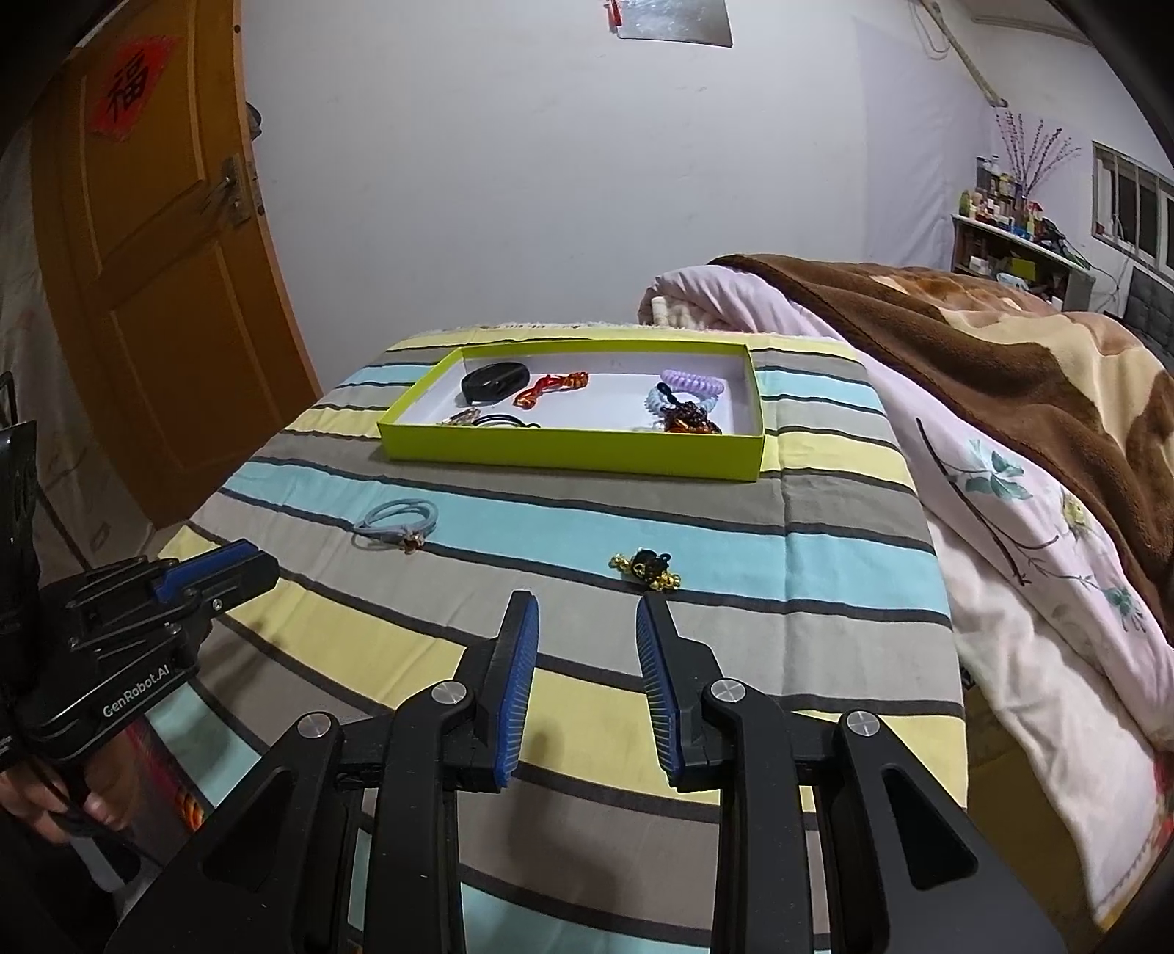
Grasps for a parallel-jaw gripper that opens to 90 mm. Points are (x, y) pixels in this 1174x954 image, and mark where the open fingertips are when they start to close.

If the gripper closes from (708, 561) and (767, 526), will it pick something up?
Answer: No

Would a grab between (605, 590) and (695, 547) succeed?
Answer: Yes

